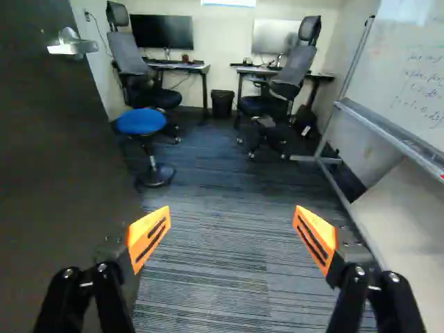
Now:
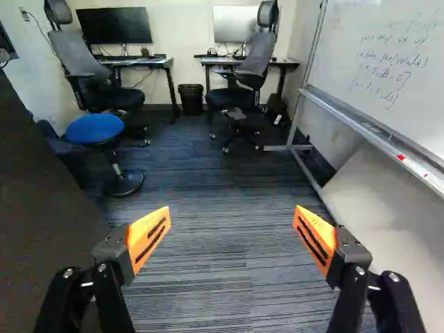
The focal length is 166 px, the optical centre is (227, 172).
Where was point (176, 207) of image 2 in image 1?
[201, 203]
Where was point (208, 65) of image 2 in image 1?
[242, 73]
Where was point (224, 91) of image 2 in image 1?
[256, 98]
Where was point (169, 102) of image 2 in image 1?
[201, 105]
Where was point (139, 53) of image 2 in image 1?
[180, 59]
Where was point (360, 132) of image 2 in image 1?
[400, 148]
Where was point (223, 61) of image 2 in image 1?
[257, 70]
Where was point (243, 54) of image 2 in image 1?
[277, 65]
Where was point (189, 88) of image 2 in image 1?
[221, 94]
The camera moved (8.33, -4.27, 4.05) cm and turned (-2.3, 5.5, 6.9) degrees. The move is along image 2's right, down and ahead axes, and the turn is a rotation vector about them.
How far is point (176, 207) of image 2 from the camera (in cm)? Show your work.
In image 1: (201, 203)
Lens distortion: small
With the camera's turn undone = (201, 203) rotated by (2.3, -5.5, -6.9) degrees = (188, 201)
Shift in x = 188 - 176 = 12 px
Pixels from centre = 188 - 227 = -39 px
Depth = (focal length * move right - pixels from centre * move ahead) / shift = (166 * 8.33 - (-39) * 4.05) / 12 = (1382.78 - (-157.95)) / 12 = 1540.73 / 12 = 128.4 cm
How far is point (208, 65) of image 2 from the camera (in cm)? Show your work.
In image 1: (242, 73)
Lens distortion: small
With the camera's turn undone = (242, 73) rotated by (2.3, -5.5, -6.9) degrees = (214, 64)
Shift in x = 214 - 208 = 6 px, too small to triangulate
Depth ~ 239.4 cm
